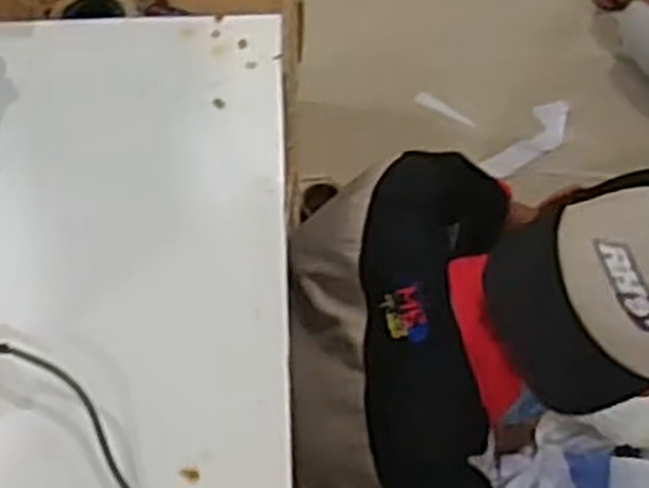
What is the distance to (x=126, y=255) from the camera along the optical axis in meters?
0.821

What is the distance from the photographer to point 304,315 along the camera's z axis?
3.043ft

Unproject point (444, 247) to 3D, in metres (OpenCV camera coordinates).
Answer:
(0.120, 0.002, 0.993)

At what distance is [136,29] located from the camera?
0.948m

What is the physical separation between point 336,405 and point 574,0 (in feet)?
5.078

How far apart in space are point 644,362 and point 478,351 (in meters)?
0.134

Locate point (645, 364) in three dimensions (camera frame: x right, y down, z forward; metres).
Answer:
(0.255, 0.095, 0.809)

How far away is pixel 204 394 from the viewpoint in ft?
2.471

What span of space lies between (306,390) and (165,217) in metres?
0.214

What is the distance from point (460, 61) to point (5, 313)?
1.519m

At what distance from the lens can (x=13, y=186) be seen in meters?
0.855

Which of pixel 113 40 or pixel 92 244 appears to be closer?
pixel 92 244

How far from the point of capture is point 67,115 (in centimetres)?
89.1

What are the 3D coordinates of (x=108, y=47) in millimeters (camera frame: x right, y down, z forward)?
(-218, -198, 929)

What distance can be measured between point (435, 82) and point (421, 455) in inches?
53.26

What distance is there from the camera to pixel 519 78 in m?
2.060

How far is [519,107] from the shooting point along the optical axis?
2036mm

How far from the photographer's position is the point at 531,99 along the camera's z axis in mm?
2031

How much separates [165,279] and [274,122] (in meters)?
0.190
